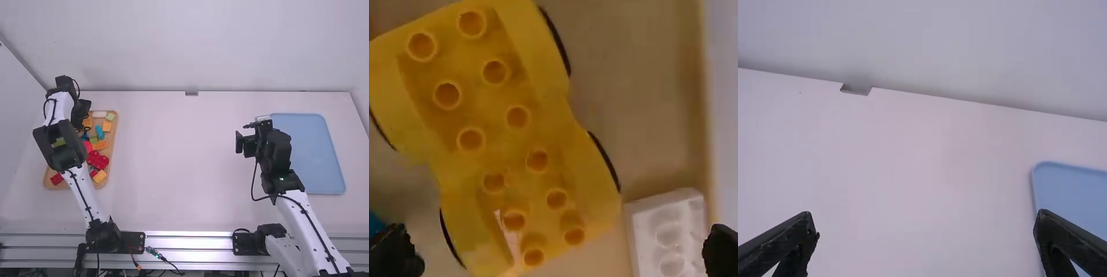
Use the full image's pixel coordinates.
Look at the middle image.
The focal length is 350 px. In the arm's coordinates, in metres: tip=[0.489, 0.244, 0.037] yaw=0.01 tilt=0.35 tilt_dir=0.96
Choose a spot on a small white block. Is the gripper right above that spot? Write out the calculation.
Small white block: at (670, 258)
Spot straight below the gripper: (539, 203)
Error right in the image ≈ 0.060 m
Error up in the image ≈ -0.037 m
Image right, in the arm's axes = (cos(yaw), sin(yaw)) = (cos(0.01), sin(0.01)) = (1.000, 0.010)
Image up, in the arm's axes = (-sin(yaw), cos(yaw)) = (-0.010, 1.000)
Move = error right × image right + error up × image up = 0.060 × (1.000, 0.010) + (-0.037) × (-0.010, 1.000) = (0.060, -0.036) m
Target = tip + move = (0.489, 0.244) + (0.060, -0.036) = (0.549, 0.208) m
Distance to move = √(0.060² + (-0.036)²) = 0.070 m
Lined up (within 0.02 m)? 0.070 ≥ 0.02, so no
